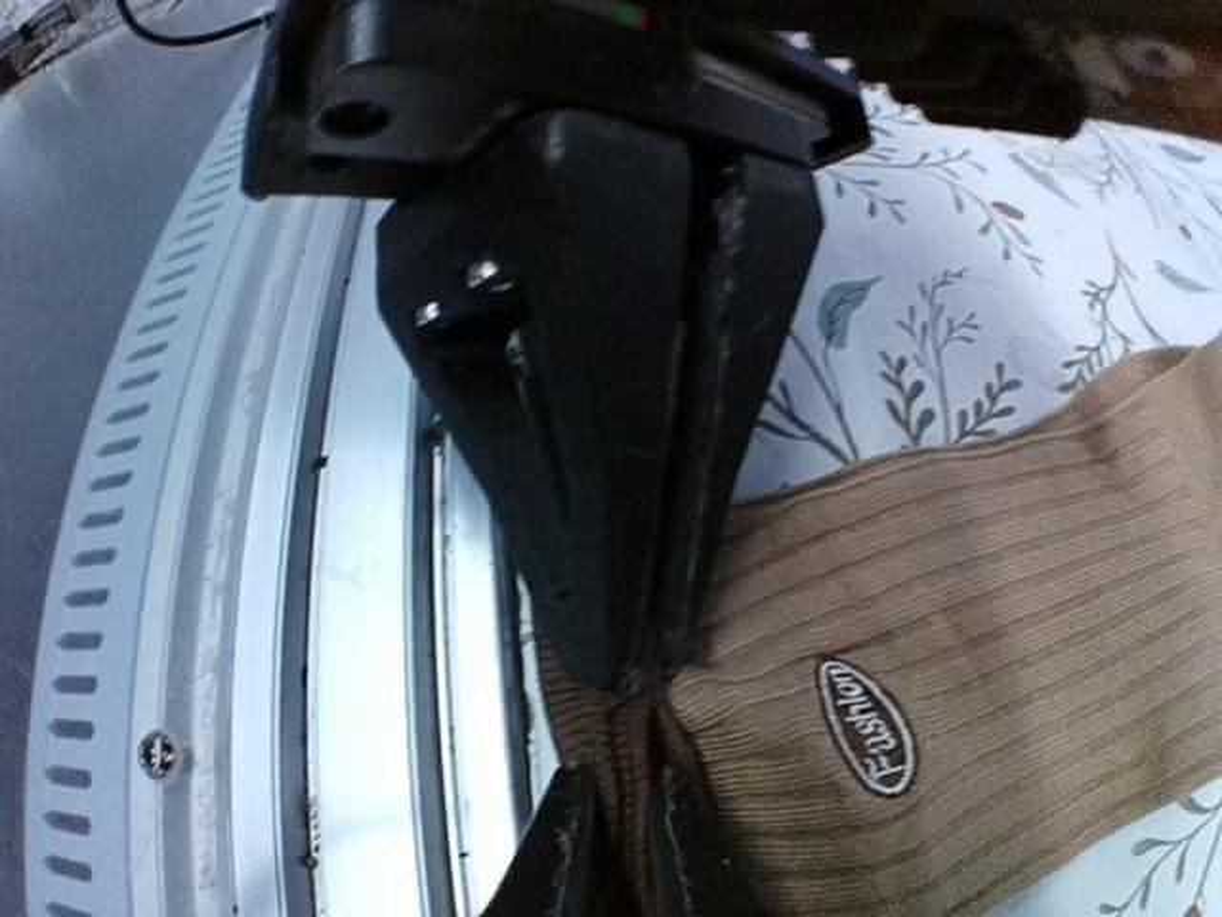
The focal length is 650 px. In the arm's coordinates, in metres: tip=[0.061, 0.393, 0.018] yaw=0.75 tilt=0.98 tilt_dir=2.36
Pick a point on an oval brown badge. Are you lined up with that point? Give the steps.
Oval brown badge: pixel (867, 725)
Going straight down, the gripper lands at: (626, 788)
Offset right in the picture ≈ 0.039 m
Offset up in the picture ≈ 0.007 m
Picture right, in the arm's axes = (cos(yaw), sin(yaw)) = (cos(0.75), sin(0.75)) = (0.732, 0.682)
Picture up, in the arm's axes = (-sin(yaw), cos(yaw)) = (-0.682, 0.732)
Move = offset right · picture right + offset up · picture up = 0.039 · (0.732, 0.682) + 0.007 · (-0.682, 0.732) = (0.024, 0.032) m
Target = tip + move = (0.061, 0.393) + (0.024, 0.032) = (0.085, 0.425) m
Distance to move = √(0.024² + 0.032²) = 0.040 m
Lined up (within 0.02 m)? 0.040 ≥ 0.02, so no
